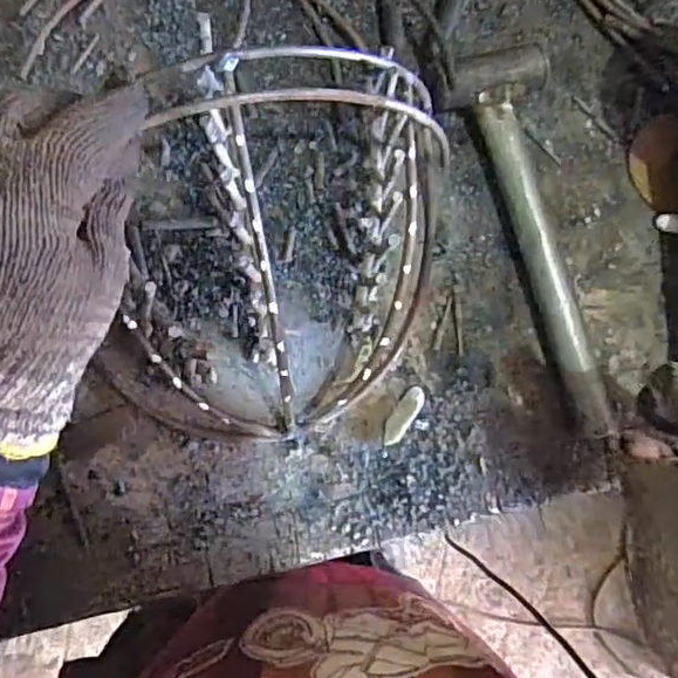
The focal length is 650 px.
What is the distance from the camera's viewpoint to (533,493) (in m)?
0.409

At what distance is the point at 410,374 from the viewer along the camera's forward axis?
1.337 ft

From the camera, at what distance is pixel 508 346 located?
1.369ft

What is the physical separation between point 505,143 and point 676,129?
0.121 meters

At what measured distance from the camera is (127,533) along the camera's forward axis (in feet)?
1.213

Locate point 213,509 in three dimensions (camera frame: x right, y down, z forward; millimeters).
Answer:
(-72, 97, 378)

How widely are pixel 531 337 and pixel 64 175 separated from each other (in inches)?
11.53

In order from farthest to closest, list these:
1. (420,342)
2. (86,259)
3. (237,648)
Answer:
(420,342) → (237,648) → (86,259)

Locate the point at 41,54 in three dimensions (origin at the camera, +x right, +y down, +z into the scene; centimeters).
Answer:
(-18.4, -17.6, 38.2)

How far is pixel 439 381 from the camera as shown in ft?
1.345

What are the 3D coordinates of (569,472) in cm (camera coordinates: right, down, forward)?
(13.9, 8.0, 41.6)

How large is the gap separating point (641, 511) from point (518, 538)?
3.487 ft

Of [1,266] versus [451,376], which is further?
[451,376]

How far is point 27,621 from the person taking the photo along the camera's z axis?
0.355 metres

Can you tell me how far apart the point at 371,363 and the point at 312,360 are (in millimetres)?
37

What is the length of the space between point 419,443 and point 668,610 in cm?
15.4

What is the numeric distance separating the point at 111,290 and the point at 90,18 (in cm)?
22.1

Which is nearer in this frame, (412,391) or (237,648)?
(237,648)

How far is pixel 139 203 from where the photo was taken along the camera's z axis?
0.386 meters

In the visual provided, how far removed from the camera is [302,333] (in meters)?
0.401

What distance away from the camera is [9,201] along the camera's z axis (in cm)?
23.2

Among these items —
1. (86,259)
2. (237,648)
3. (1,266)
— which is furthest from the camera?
(237,648)

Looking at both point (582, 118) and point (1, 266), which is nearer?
point (1, 266)
